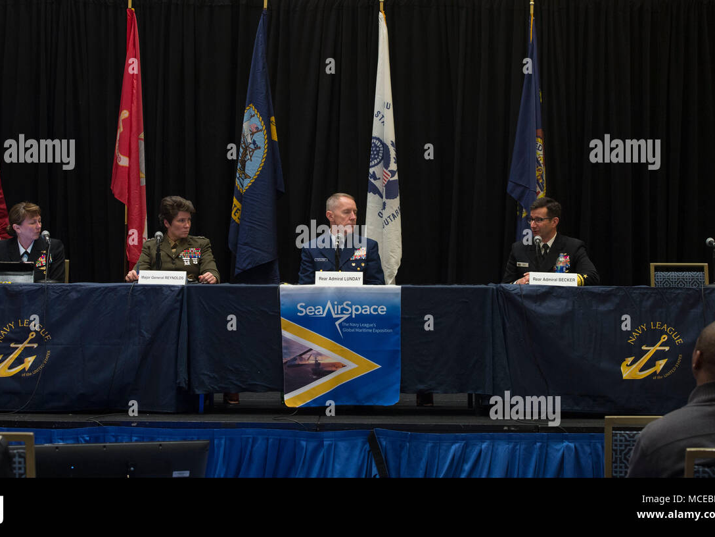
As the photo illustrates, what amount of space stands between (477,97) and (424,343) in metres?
3.37

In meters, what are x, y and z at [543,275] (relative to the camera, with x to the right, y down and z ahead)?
(1.14, 0.04, 4.57)

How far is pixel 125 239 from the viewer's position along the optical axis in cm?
690

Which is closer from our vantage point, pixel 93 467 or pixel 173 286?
pixel 93 467

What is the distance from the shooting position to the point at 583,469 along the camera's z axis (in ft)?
13.3

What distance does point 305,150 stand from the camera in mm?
6901

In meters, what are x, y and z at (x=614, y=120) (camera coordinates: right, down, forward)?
(2.40, -1.38, 6.97)

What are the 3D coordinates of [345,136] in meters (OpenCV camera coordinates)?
(-0.11, -1.23, 6.90)

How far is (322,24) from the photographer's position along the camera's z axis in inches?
273

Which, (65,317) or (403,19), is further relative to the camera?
(403,19)

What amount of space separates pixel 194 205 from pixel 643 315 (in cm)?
422

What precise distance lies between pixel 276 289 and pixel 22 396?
166cm

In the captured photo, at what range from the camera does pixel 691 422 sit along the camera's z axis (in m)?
2.08

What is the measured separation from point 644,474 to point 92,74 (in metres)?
6.27

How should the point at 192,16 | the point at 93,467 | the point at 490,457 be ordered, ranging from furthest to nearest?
the point at 192,16, the point at 490,457, the point at 93,467

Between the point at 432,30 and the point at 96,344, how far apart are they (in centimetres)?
436

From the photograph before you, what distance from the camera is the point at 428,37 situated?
697 centimetres

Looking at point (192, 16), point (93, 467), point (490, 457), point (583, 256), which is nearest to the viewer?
point (93, 467)

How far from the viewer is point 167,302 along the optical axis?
4.43 m

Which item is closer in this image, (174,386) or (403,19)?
(174,386)

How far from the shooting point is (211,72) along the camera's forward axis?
6.93 m

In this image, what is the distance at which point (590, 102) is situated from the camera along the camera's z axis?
696 centimetres
